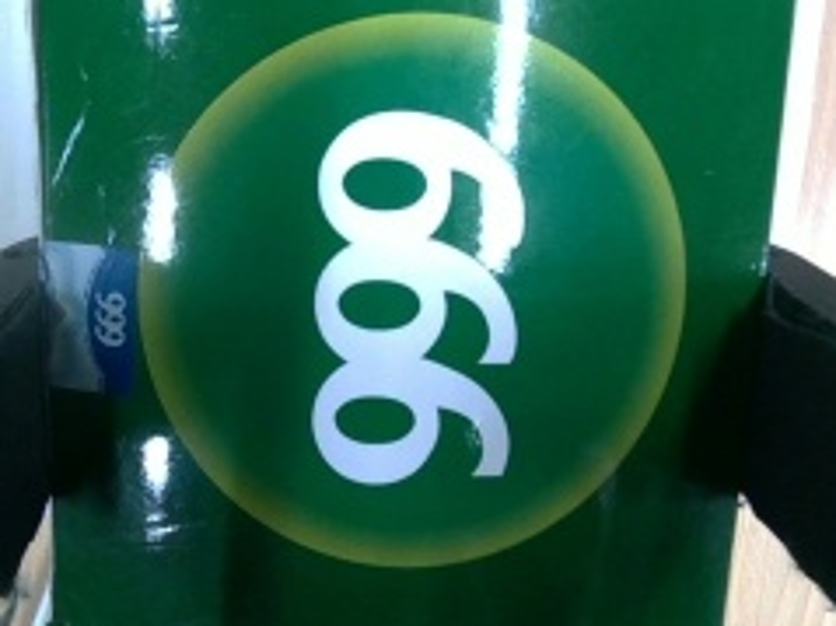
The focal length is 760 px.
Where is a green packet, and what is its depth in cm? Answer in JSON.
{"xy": [411, 54], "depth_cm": 7.0}
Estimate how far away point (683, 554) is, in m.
0.082
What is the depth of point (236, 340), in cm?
7.5
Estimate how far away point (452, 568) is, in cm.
7.8
